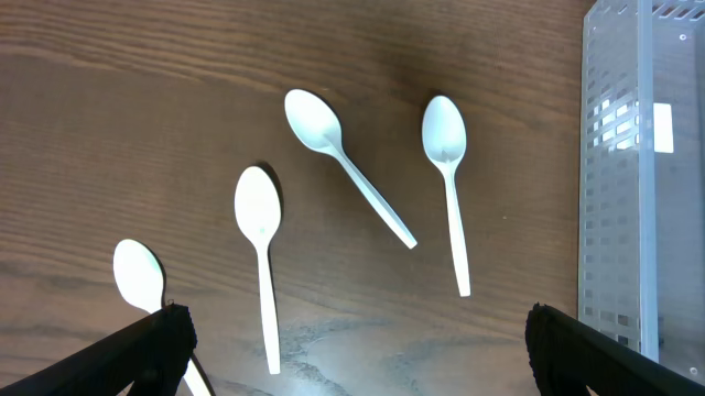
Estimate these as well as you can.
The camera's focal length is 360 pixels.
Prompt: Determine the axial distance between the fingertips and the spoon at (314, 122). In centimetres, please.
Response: 23.6

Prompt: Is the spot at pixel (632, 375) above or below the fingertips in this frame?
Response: below

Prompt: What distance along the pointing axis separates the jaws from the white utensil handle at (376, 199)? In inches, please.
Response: 8.0

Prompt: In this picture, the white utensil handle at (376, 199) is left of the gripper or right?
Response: right

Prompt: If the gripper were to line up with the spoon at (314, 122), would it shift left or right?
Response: left

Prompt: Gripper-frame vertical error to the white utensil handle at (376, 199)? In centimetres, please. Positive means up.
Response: -6.3

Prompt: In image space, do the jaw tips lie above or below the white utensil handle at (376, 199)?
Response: below

